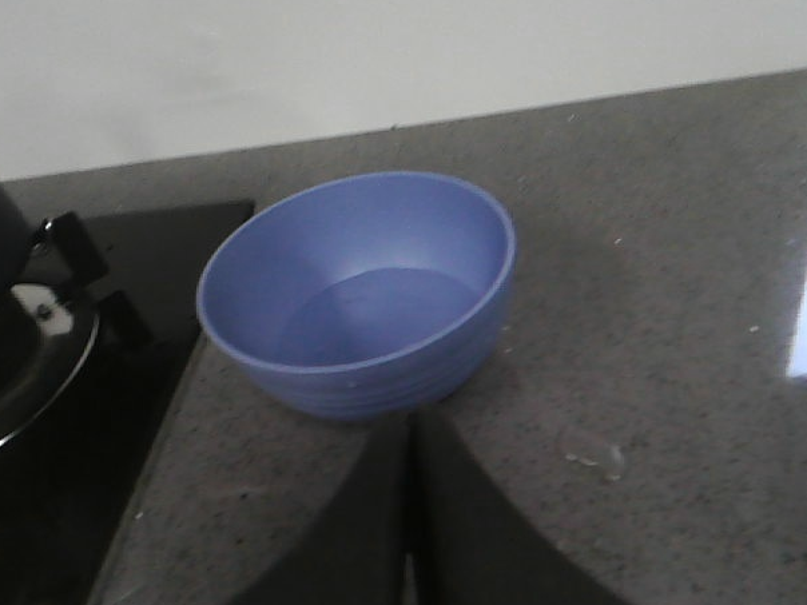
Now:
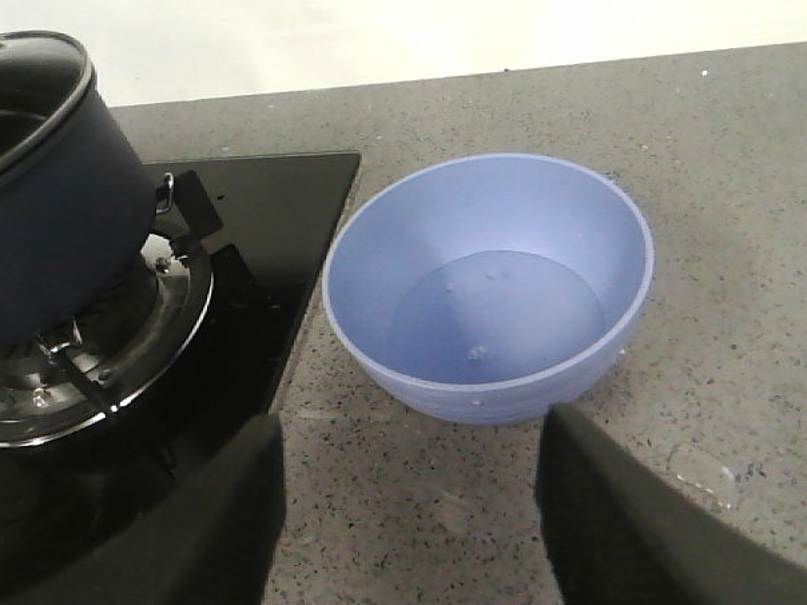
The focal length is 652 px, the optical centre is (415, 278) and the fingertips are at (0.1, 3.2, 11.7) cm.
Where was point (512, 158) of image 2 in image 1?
[387, 176]
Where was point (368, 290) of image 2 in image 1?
[250, 305]
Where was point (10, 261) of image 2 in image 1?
out of view
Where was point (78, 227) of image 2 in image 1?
out of view
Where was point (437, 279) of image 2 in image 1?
[327, 297]
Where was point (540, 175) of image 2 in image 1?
[414, 190]
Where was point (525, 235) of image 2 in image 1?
[408, 250]
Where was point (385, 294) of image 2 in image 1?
[271, 311]
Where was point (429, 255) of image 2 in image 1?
[317, 275]
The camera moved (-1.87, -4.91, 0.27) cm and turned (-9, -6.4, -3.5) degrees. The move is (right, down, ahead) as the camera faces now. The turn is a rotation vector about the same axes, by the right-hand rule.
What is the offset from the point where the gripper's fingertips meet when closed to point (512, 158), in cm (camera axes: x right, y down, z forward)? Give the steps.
In image 1: (387, 176)
Lens distortion: small
Without the rotation = (387, 176) rotated by (9, 6.4, 3.5) degrees = (470, 68)
Disparity in y = 68 − 158 = -90 px
Pixels from centre = 68 − 278 = -210 px
Depth = (focal length × move down − pixels from centre × move ahead) ÷ disparity = (652 × (-4.91) − (-210) × 0.27) ÷ (-90) = (-3201.32 − (-56.7)) ÷ (-90) = -3144.62 ÷ (-90) = 34.9 cm
Right of the camera = (x − centre x) × depth ÷ focal length = (512 − 415) × 34.9 ÷ 652 = 5.2 cm
Down from the camera = (y − centre y) × depth ÷ focal length = (158 − 278) × 34.9 ÷ 652 = -6.4 cm
Offset = (right, down, depth) − fingertips = (5.2, -6.4, 34.9) − (0.1, 3.2, 11.7) = (5.1, -9.6, 23.2) cm
Is that point where the fingertips would close? no
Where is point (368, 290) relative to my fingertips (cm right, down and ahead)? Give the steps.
In image 1: (250, 305)
Lens distortion: small
Without the rotation = (250, 305) rotated by (9, 6.4, 3.5) degrees = (327, 195)
Disparity in y = 195 − 290 = -95 px
Pixels from centre = 195 − 278 = -83 px
Depth = (focal length × move down − pixels from centre × move ahead) ÷ disparity = (652 × (-4.91) − (-83) × 0.27) ÷ (-95) = (-3201.32 − (-22.41)) ÷ (-95) = -3178.91 ÷ (-95) = 33.5 cm
Right of the camera = (x − centre x) × depth ÷ focal length = (368 − 415) × 33.5 ÷ 652 = -2.4 cm
Down from the camera = (y − centre y) × depth ÷ focal length = (290 − 278) × 33.5 ÷ 652 = 0.6 cm
Offset = (right, down, depth) − fingertips = (-2.4, 0.6, 33.5) − (0.1, 3.2, 11.7) = (-2.5, -2.6, 21.8) cm
Is that point where the fingertips would close? no
